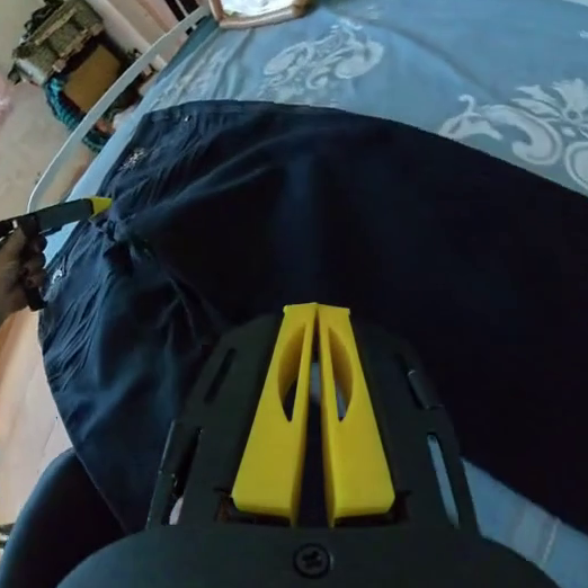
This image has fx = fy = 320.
The distance from the camera to the surface at (241, 153) is 548 mm.
The picture puts the surface at (232, 151) at a depth of 582 mm.
Going straight from the surface at (232, 151) to the surface at (438, 294) covers 474 mm.
Of the surface at (438, 294) and the surface at (52, 261), the camera is farther from the surface at (52, 261).
Depth comparison of the surface at (70, 331) and the surface at (226, 201): the farther is the surface at (70, 331).
From the look of it, the surface at (160, 213) is 525 mm from the camera.
The vector from the surface at (241, 153) to the surface at (160, 213) has a length of 180 mm.
